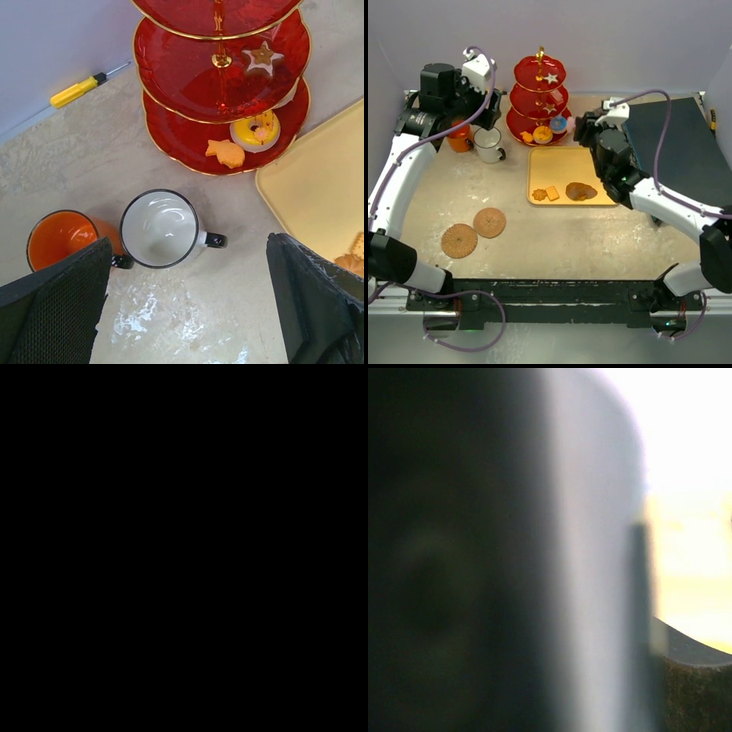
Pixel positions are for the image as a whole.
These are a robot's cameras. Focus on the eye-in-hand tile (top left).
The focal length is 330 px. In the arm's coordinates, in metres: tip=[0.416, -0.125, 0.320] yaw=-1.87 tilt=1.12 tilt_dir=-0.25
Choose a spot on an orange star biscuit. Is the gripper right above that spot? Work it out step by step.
Orange star biscuit: pixel (227, 151)
Where the gripper would land: (228, 268)
Offset right in the image: about 0.002 m
Offset up in the image: about 0.154 m
Image right, in the arm's axes = (cos(yaw), sin(yaw)) = (cos(-1.87), sin(-1.87)) = (-0.295, -0.956)
Image up, in the arm's axes = (-sin(yaw), cos(yaw)) = (0.956, -0.295)
Move = offset right * image right + offset up * image up = 0.002 * (-0.295, -0.956) + 0.154 * (0.956, -0.295) = (0.147, -0.047) m
Target = tip + move = (0.416, -0.125) + (0.147, -0.047) = (0.563, -0.172) m
Length of the move = sqrt(0.147^2 + (-0.047)^2) = 0.154 m
Lined up (within 0.02 m)? 0.154 >= 0.02, so no
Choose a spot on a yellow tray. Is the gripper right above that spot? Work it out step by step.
Yellow tray: pixel (340, 174)
Where the gripper would land: (228, 268)
Offset right in the image: about 0.157 m
Offset up in the image: about 0.124 m
Image right, in the arm's axes = (cos(yaw), sin(yaw)) = (cos(-1.87), sin(-1.87)) = (-0.295, -0.956)
Image up, in the arm's axes = (-sin(yaw), cos(yaw)) = (0.956, -0.295)
Move = offset right * image right + offset up * image up = 0.157 * (-0.295, -0.956) + 0.124 * (0.956, -0.295) = (0.072, -0.187) m
Target = tip + move = (0.416, -0.125) + (0.072, -0.187) = (0.488, -0.312) m
Length of the move = sqrt(0.072^2 + (-0.187)^2) = 0.200 m
Lined up (within 0.02 m)? 0.200 >= 0.02, so no
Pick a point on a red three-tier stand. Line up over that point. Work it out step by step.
Red three-tier stand: pixel (189, 84)
Where the gripper would land: (228, 268)
Offset right in the image: about -0.035 m
Offset up in the image: about 0.194 m
Image right, in the arm's axes = (cos(yaw), sin(yaw)) = (cos(-1.87), sin(-1.87)) = (-0.295, -0.956)
Image up, in the arm's axes = (-sin(yaw), cos(yaw)) = (0.956, -0.295)
Move = offset right * image right + offset up * image up = -0.035 * (-0.295, -0.956) + 0.194 * (0.956, -0.295) = (0.196, -0.024) m
Target = tip + move = (0.416, -0.125) + (0.196, -0.024) = (0.612, -0.149) m
Length of the move = sqrt(0.196^2 + (-0.024)^2) = 0.197 m
Lined up to begin with (within 0.02 m)? 0.197 >= 0.02, so no
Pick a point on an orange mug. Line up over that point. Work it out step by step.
Orange mug: pixel (61, 237)
Where the gripper would land: (228, 268)
Offset right in the image: about -0.218 m
Offset up in the image: about 0.037 m
Image right, in the arm's axes = (cos(yaw), sin(yaw)) = (cos(-1.87), sin(-1.87)) = (-0.295, -0.956)
Image up, in the arm's axes = (-sin(yaw), cos(yaw)) = (0.956, -0.295)
Move = offset right * image right + offset up * image up = -0.218 * (-0.295, -0.956) + 0.037 * (0.956, -0.295) = (0.100, 0.197) m
Target = tip + move = (0.416, -0.125) + (0.100, 0.197) = (0.516, 0.072) m
Length of the move = sqrt(0.100^2 + 0.197^2) = 0.221 m
Lined up to begin with (within 0.02 m)? 0.221 >= 0.02, so no
